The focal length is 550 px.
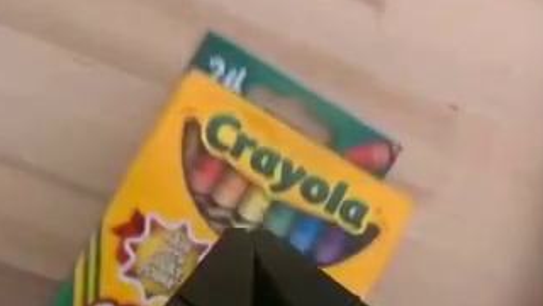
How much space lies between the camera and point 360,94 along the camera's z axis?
0.179 meters

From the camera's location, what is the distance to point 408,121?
0.184m

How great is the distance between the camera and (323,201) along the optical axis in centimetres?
14.7

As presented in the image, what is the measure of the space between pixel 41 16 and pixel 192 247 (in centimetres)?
7.9

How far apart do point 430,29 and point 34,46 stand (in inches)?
4.91

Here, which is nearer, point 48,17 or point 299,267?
point 299,267

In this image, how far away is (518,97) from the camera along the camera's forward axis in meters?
0.196

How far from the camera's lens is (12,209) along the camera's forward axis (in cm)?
14.7

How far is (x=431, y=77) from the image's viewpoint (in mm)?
187

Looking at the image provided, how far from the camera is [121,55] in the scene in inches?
6.20

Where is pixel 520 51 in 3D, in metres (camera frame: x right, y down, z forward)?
(0.083, -0.034, 0.197)

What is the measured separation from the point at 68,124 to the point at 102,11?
0.114 ft

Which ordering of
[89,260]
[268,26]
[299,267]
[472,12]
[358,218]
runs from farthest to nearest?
[472,12]
[268,26]
[358,218]
[89,260]
[299,267]

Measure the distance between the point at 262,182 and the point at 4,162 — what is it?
0.239 feet

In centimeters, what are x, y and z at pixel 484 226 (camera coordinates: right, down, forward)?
(7.0, 2.4, 19.1)

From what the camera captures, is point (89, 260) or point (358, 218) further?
point (358, 218)

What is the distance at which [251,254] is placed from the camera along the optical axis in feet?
0.302
